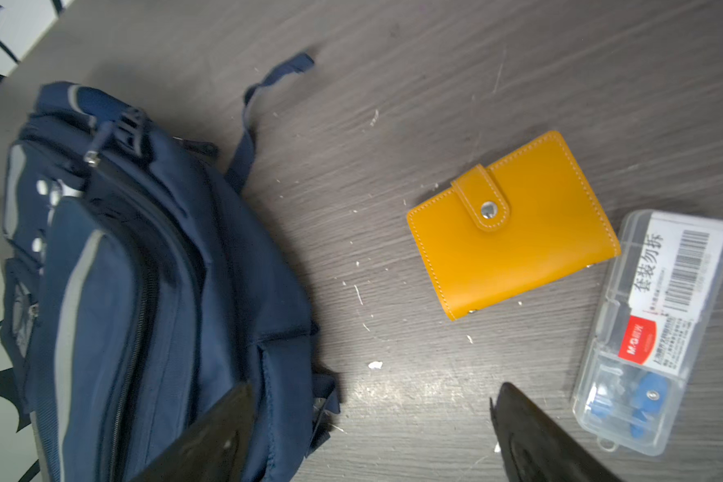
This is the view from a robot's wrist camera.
- How far is the yellow wallet at (510,229) laterally from where the fingertips are? Give it in mm. Answer in JSON. Count right as positive.
- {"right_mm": 83}
- From the camera, how far is the yellow wallet at (510,229)? Give it in mm. Answer in JSON.
- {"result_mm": 170}
- Give the vertical distance between the gripper's pointing direction and the yellow wallet at (510,229) in the hand-mounted camera view. Give it in mm. Answer in JSON. Count down as positive.
- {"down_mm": -15}
